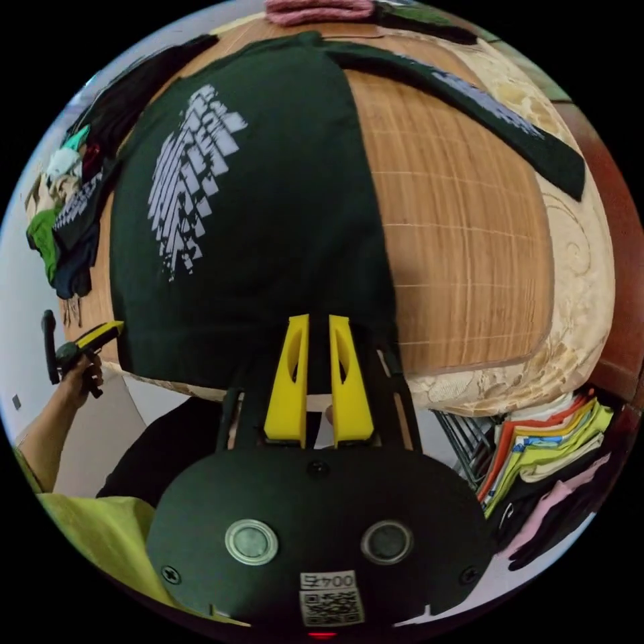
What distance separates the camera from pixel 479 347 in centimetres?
23.3

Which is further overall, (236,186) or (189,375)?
(189,375)

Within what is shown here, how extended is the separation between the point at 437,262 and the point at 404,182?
120 millimetres

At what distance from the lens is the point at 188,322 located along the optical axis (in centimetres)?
28.2

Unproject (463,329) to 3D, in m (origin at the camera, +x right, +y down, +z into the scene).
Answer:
(0.208, 0.004, 0.232)

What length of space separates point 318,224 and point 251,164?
0.153 meters

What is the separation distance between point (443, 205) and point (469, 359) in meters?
0.234

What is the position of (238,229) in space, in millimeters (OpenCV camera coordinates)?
(-124, -141, 236)

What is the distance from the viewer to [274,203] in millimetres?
222

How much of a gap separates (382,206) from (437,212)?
0.080 m

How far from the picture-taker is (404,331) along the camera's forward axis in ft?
0.807

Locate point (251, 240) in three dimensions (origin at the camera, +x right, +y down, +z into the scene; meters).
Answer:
(-0.102, -0.121, 0.238)

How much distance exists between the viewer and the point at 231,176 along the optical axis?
215mm

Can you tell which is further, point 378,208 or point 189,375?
point 189,375

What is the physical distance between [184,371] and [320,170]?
0.414 meters

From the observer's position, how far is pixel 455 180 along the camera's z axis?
0.597ft

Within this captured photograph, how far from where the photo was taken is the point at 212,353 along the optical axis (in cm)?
28.2

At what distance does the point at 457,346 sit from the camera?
239mm

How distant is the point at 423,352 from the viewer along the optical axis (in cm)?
24.9

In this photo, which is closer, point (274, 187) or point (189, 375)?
point (274, 187)

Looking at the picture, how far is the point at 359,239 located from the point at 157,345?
0.435 metres
